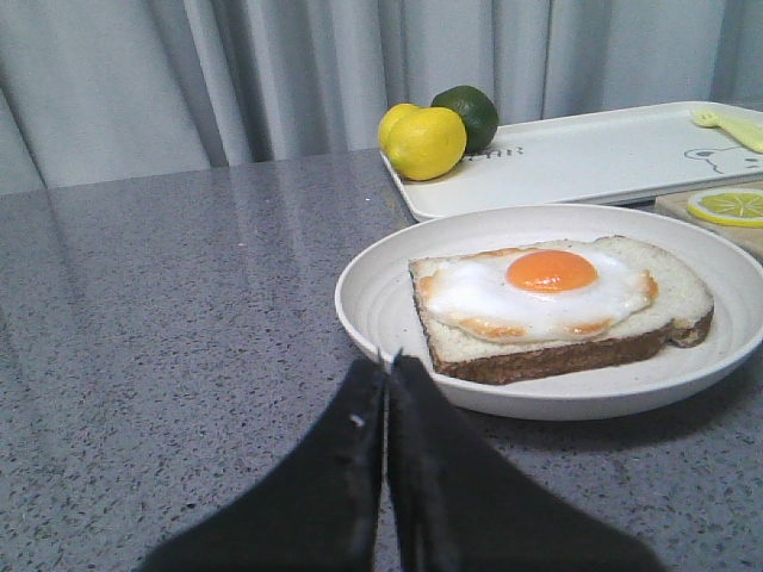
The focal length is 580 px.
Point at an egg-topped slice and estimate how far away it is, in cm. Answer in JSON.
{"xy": [509, 294], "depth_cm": 27.0}
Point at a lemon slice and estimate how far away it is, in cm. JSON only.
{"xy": [732, 205], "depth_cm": 35.8}
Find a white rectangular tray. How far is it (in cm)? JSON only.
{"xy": [637, 154], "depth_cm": 54.5}
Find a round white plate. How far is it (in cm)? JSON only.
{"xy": [374, 291], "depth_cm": 32.1}
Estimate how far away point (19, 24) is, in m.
0.62
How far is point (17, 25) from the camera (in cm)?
61.6
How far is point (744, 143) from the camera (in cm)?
51.8
